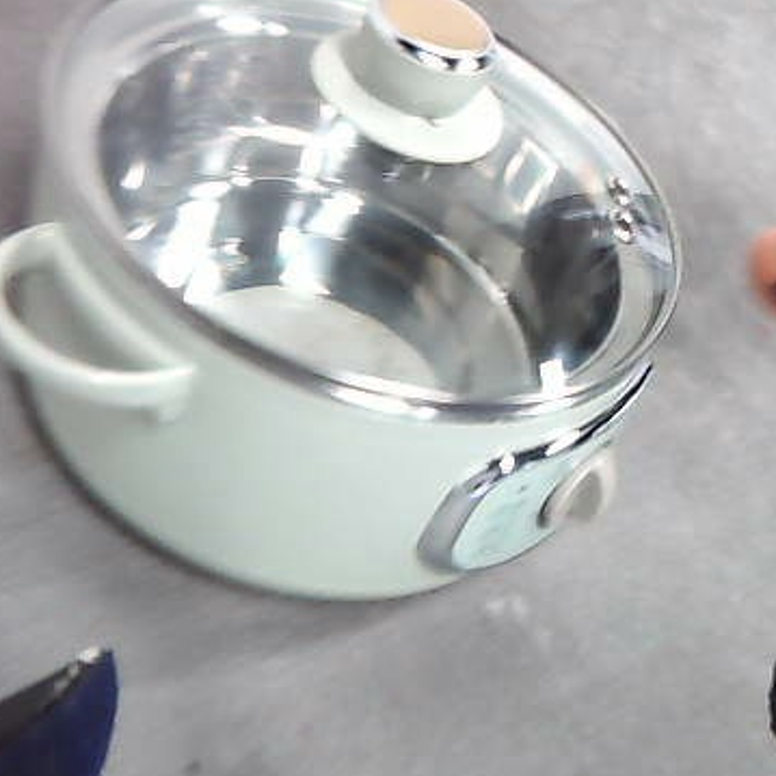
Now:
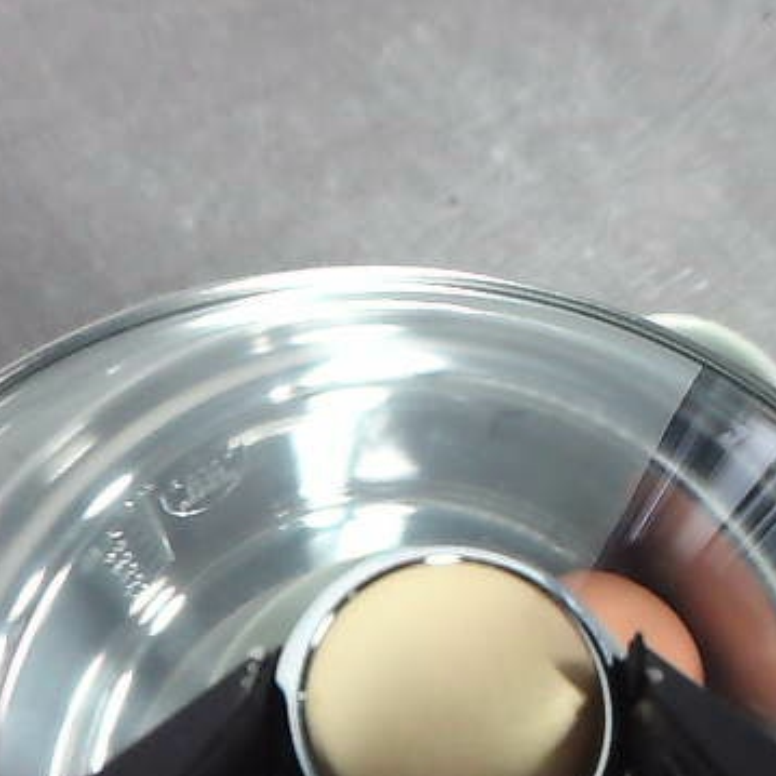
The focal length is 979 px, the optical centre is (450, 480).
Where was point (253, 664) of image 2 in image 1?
on the gripper
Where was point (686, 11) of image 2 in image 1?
[583, 63]
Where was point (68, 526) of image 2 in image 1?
out of view
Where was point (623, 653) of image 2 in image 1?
on the gripper
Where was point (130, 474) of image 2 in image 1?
out of view
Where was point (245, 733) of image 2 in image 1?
on the gripper
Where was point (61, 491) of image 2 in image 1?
out of view
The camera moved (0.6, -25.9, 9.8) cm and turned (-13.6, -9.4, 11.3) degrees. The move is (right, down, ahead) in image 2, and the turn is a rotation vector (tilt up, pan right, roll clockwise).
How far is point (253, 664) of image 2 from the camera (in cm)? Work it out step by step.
In image 1: it moves with the camera, so can't triangulate
Estimated depth ≈ 12.3 cm
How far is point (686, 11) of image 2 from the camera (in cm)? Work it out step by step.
In image 1: (583, 63)
Lens distortion: small
Corrected for the turn = (583, 63) rotated by (13.6, 9.4, -11.3) degrees = (658, -309)
Disparity in y = -309 − 11 = -320 px
Pixels from centre = -309 − 480 = -789 px
Depth = (focal length × move down − pixels from centre × move ahead) ÷ disparity = (979 × (-25.9) − (-789) × 9.8) ÷ (-320) = (-25356.1 − (-7732.2)) ÷ (-320) = -17623.9 ÷ (-320) = 55.1 cm
